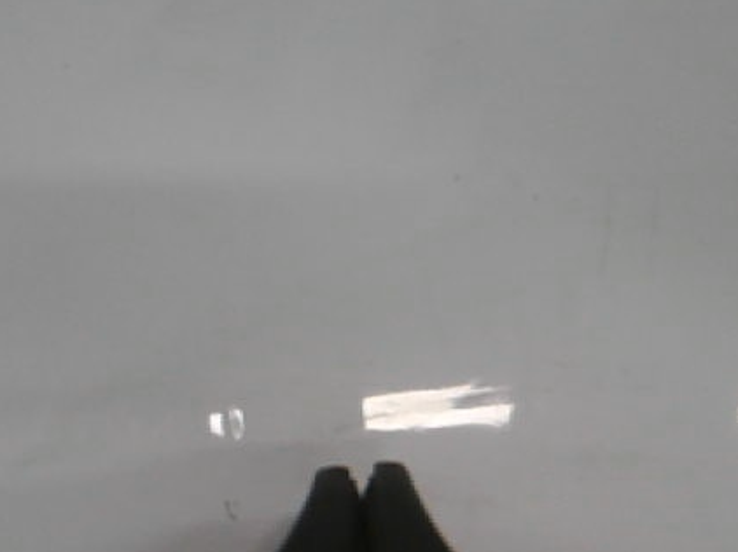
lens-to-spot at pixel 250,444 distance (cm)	14.9
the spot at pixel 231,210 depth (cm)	15.4
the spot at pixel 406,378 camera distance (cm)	15.3
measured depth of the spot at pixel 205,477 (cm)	14.8
